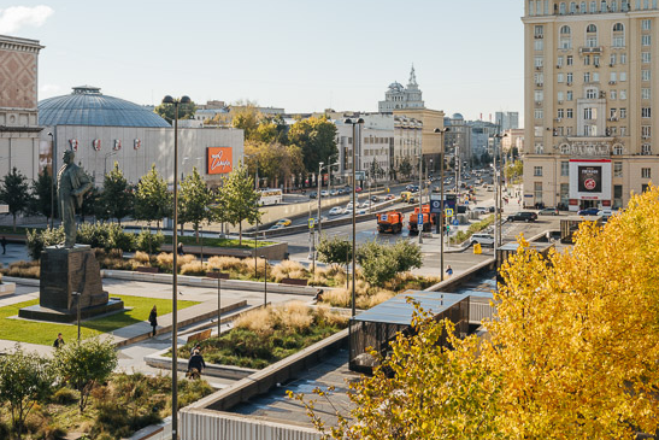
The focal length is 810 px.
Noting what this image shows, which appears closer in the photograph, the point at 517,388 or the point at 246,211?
the point at 517,388

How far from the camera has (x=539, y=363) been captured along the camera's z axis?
15138mm

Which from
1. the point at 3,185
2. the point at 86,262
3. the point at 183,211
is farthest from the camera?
the point at 3,185

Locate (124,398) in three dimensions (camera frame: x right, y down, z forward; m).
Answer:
(-6.08, 5.31, 24.37)

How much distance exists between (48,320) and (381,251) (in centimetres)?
1708

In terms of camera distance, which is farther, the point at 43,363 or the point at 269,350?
the point at 269,350

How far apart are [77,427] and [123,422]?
4.04ft

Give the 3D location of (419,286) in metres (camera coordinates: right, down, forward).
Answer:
(4.80, 3.51, 42.53)

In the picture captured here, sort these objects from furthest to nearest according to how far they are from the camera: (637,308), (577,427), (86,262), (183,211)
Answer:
1. (183,211)
2. (86,262)
3. (637,308)
4. (577,427)

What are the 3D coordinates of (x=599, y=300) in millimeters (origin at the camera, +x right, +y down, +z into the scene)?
(5964, 1784, 17596)

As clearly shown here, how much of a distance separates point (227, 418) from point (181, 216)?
48.1 metres

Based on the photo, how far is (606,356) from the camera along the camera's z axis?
1674cm

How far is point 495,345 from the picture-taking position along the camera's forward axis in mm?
16908

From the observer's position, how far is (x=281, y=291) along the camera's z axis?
44308 mm

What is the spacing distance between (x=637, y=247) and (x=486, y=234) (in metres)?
48.6

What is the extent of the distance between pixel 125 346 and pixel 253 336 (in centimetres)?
546

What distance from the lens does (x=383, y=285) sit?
140 ft

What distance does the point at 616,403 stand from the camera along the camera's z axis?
1542 cm

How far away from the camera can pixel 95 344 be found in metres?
23.6

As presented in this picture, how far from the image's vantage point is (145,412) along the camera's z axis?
77.3 ft

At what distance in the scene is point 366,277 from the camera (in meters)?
43.1

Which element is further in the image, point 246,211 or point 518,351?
point 246,211

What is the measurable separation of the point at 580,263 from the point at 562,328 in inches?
355
